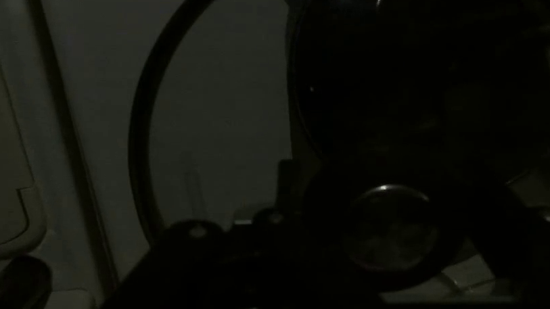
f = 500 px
How far does the camera sit from the point at (84, 3)?
1: 38.4 centimetres
2: 19.8 centimetres
3: 74.2 centimetres
Answer: 1: 38.4 centimetres
At what distance from the camera does the point at (8, 287) appear?
1: 43.7 centimetres
2: 23.4 centimetres
Answer: 1: 43.7 centimetres
Not the pixel distance, the real one: how far is the point at (8, 287) from the point at (84, 3)?
1: 12.3 centimetres
2: 24.8 centimetres
3: 6.1 centimetres
Answer: 2: 24.8 centimetres
how far is the point at (155, 16) from the point at (103, 51) in real life
1: 5.2 centimetres
2: 16.0 centimetres
3: 2.9 centimetres
4: 9.1 centimetres
Answer: 1: 5.2 centimetres
The point at (20, 122) is how far from the point at (5, 209)?
1: 4.8 centimetres
2: 14.9 centimetres
3: 8.4 centimetres
Answer: 3: 8.4 centimetres
